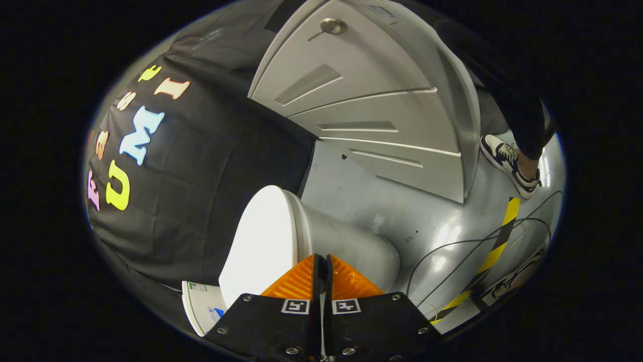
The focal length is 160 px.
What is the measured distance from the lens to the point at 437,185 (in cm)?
30.8

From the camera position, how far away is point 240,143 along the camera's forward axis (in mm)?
877

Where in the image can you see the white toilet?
(346, 246)

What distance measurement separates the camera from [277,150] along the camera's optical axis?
40.94 inches

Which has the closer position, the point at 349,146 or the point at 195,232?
the point at 349,146

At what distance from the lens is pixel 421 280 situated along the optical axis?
0.335m

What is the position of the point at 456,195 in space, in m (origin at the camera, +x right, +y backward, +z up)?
(0.297, -0.288, -0.020)

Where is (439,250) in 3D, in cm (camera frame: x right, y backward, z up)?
(31.0, -33.9, -19.6)

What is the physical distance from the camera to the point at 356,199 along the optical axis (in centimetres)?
67.1

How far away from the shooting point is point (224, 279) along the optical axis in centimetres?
33.3

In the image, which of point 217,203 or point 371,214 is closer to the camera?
point 371,214

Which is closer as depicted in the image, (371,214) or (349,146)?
(349,146)

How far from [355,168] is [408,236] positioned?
0.421m

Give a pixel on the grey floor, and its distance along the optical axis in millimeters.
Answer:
(402, 210), 489 millimeters

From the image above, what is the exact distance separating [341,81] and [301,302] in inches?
8.46

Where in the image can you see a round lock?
(332, 24)

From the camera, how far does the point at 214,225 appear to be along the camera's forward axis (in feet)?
2.648

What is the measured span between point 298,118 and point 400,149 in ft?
0.798

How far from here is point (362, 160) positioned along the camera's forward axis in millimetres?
471

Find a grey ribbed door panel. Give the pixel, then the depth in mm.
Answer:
(371,101), 156 mm

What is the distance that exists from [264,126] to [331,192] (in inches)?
26.07
